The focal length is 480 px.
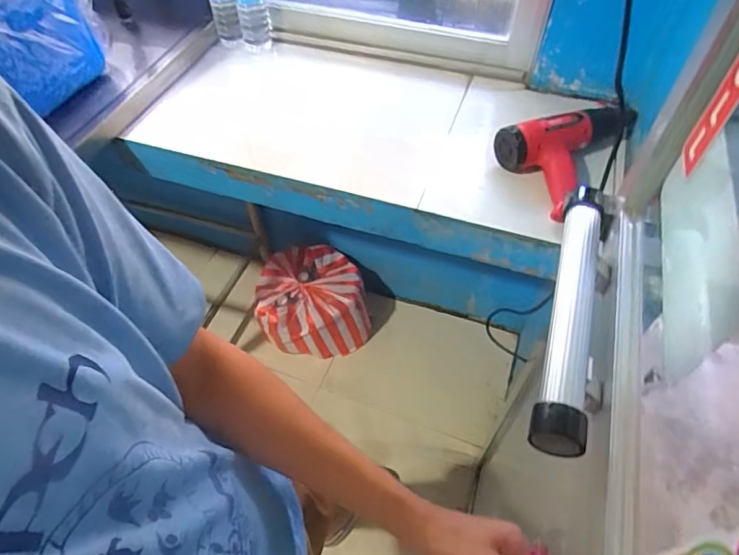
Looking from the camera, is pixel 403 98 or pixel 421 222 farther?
pixel 403 98

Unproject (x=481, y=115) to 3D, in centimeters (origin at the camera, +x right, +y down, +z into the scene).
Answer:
(23.8, -34.5, 102.4)

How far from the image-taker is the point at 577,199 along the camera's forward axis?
0.55 meters

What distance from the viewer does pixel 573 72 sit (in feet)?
3.06

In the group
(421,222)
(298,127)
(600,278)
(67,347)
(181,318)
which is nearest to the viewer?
(67,347)

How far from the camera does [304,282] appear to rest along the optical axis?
1449mm

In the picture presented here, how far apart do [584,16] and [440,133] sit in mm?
358

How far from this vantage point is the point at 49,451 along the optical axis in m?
0.21

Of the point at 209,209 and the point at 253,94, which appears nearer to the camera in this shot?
the point at 253,94

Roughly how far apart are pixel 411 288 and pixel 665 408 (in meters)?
0.88

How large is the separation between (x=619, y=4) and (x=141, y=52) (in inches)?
39.49

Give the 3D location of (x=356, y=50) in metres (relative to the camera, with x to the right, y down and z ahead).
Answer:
(-0.027, -0.489, 1.036)

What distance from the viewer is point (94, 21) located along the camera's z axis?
2.957 ft

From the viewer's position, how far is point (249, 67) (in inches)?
43.50

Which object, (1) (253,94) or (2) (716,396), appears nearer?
(1) (253,94)

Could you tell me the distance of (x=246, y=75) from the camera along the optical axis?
1.12 metres

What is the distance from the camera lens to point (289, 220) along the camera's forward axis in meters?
1.58

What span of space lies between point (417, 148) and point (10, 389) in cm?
106.1

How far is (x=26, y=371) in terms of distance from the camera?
20.0 centimetres

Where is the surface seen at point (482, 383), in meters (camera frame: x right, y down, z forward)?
(0.350, 0.329, 1.491)

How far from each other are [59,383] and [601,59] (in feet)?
3.26

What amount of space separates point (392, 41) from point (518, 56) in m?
0.26

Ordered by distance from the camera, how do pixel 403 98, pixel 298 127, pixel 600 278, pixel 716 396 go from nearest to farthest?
pixel 600 278, pixel 403 98, pixel 298 127, pixel 716 396
